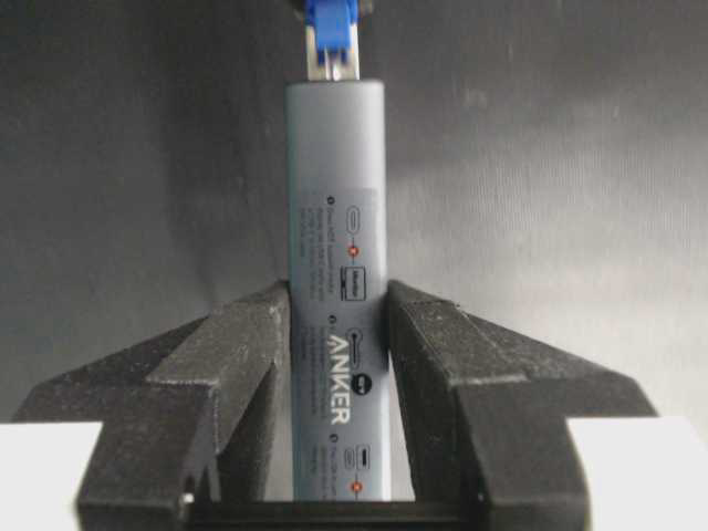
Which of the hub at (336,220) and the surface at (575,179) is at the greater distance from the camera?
the surface at (575,179)
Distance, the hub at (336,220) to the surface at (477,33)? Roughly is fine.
approximately 0.11 m
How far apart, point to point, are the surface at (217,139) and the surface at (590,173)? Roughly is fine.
approximately 0.12 m
